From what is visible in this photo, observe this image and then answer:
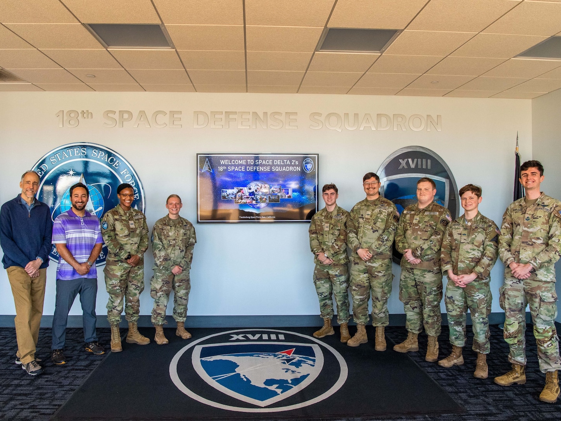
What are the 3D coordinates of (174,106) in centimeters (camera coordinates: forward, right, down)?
(467, -138, -136)

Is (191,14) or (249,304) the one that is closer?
(191,14)

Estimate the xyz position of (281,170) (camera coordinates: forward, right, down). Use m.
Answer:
(4.66, 0.01, -0.52)

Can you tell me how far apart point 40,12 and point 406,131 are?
13.7ft

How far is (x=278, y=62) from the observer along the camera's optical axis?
12.2 ft

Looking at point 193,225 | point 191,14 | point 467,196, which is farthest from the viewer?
point 193,225

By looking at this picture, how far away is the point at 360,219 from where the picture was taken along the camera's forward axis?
4.10 meters

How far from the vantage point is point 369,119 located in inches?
190

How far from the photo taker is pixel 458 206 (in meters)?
4.91

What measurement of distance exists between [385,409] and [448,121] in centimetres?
378

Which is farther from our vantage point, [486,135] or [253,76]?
[486,135]

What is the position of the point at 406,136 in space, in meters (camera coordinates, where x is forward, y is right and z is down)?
(4.86, 1.70, -0.99)

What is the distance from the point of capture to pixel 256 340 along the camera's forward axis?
4114mm

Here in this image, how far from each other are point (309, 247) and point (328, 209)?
69cm

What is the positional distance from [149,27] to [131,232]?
2099 millimetres

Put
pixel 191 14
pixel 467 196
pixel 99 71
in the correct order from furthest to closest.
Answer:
1. pixel 99 71
2. pixel 467 196
3. pixel 191 14

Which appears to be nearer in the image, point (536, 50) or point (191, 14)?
point (191, 14)

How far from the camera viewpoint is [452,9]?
2718 millimetres

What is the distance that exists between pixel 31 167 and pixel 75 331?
2.15 metres

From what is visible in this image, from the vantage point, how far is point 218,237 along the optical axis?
4687mm

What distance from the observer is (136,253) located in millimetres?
4002

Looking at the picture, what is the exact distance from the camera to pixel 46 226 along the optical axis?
11.9 feet

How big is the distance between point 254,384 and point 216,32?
3047 millimetres
